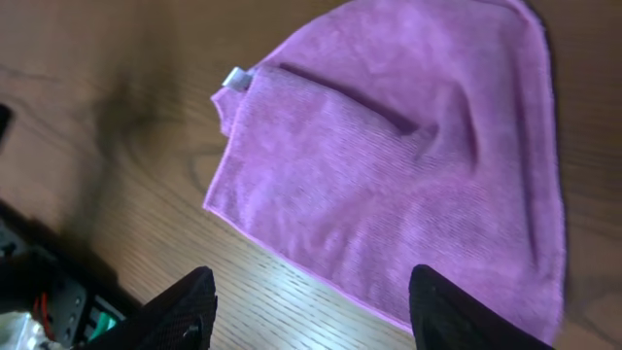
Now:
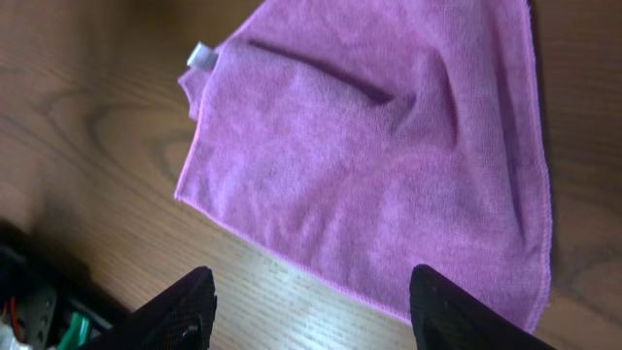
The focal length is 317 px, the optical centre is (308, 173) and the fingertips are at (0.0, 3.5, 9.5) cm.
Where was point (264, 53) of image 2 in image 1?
[297, 79]
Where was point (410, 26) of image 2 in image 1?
[436, 62]
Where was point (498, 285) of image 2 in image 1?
[511, 308]
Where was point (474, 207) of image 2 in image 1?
[491, 233]
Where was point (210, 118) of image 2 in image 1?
[242, 135]
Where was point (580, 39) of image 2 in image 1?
[596, 83]
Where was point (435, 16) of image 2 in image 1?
[461, 56]
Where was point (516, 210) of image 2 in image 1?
[531, 239]
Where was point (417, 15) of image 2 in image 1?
[443, 53]
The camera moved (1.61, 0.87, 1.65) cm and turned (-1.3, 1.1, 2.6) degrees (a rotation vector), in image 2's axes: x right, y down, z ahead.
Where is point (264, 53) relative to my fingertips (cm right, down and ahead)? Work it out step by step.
In image 1: (297, 79)
Lens distortion: small
Without the rotation = (297, 79) rotated by (1.3, -1.1, -2.6) degrees = (286, 72)
Shift in x = 286 − 264 = 22 px
Pixels from centre = 286 − 308 = -22 px
Depth = (focal length × move right − pixels from centre × move ahead) ÷ shift = (317 × 1.61 − (-22) × 1.65) ÷ 22 = (510.37 − (-36.3)) ÷ 22 = 546.67 ÷ 22 = 24.8 cm
Right of the camera = (x − centre x) × depth ÷ focal length = (264 − 308) × 24.8 ÷ 317 = -3.4 cm
Down from the camera = (y − centre y) × depth ÷ focal length = (53 − 173) × 24.8 ÷ 317 = -9.4 cm
Offset = (right, down, depth) − fingertips = (-3.4, -9.4, 24.8) − (0.0, 3.5, 9.5) = (-3.4, -12.9, 15.3) cm
Is that point where the fingertips would close? no
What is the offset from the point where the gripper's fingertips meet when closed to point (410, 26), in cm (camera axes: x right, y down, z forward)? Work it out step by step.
In image 1: (436, 62)
Lens distortion: small
Without the rotation = (436, 62) rotated by (1.3, -1.1, -2.6) degrees = (425, 49)
Shift in y = 49 − 26 = 23 px
Pixels from centre = 49 − 173 = -124 px
Depth = (focal length × move down − pixels from centre × move ahead) ÷ shift = (317 × 0.87 − (-124) × 1.65) ÷ 23 = (275.79 − (-204.6)) ÷ 23 = 480.39 ÷ 23 = 20.9 cm
Right of the camera = (x − centre x) × depth ÷ focal length = (410 − 308) × 20.9 ÷ 317 = 6.7 cm
Down from the camera = (y − centre y) × depth ÷ focal length = (26 − 173) × 20.9 ÷ 317 = -9.7 cm
Offset = (right, down, depth) − fingertips = (6.7, -9.7, 20.9) − (0.0, 3.5, 9.5) = (6.7, -13.2, 11.4) cm
Is that point where the fingertips would close? no
